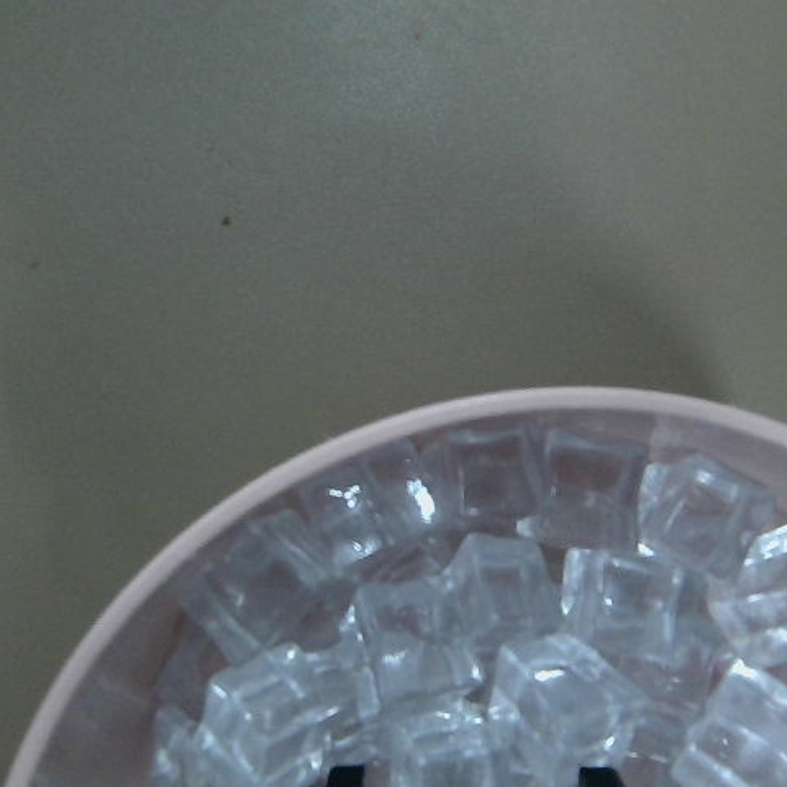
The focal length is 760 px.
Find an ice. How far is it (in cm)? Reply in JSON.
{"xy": [702, 512], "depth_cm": 16.6}
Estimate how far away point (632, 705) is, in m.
0.161
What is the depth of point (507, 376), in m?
0.220
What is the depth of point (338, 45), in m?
0.211
